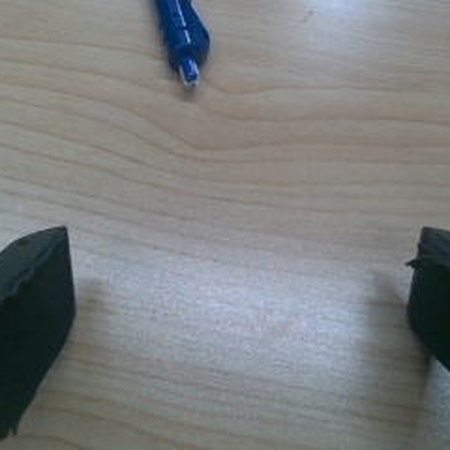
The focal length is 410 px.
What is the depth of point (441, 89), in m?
0.138
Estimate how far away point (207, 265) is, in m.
0.108
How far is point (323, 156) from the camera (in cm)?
12.5
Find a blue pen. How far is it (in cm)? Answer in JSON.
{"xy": [184, 34], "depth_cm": 13.8}
